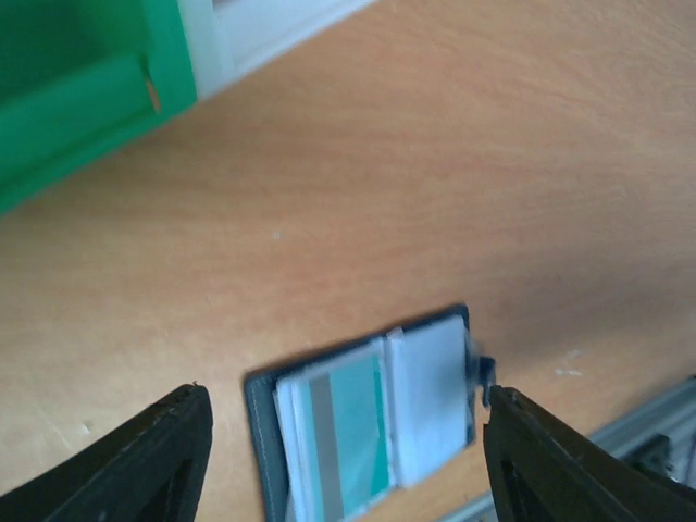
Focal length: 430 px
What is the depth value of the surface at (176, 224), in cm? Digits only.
18.4
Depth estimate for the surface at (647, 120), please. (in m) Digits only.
0.420
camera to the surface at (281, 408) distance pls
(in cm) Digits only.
20.6
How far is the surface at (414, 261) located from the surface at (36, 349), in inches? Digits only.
7.6
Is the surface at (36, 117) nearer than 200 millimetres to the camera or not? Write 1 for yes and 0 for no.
1
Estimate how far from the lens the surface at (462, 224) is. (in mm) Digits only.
284
